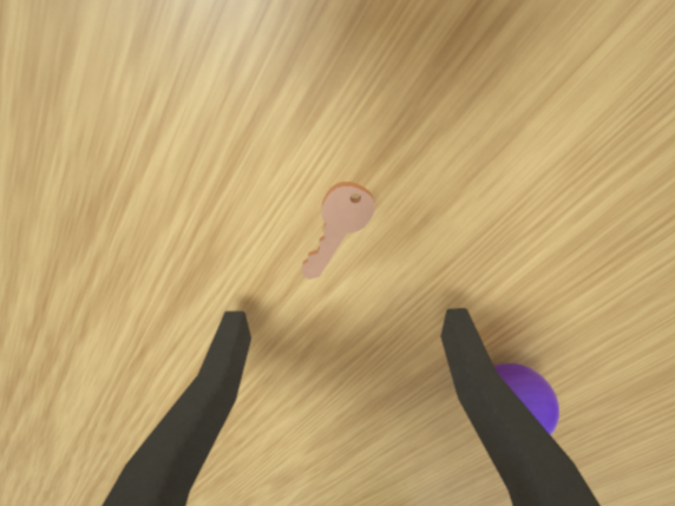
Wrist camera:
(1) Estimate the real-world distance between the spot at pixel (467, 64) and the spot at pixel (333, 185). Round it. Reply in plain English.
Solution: I'd say 2 inches.
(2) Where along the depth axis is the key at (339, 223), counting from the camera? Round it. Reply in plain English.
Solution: It's about 5 inches away.
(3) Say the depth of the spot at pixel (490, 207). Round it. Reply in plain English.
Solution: Around 5 inches.
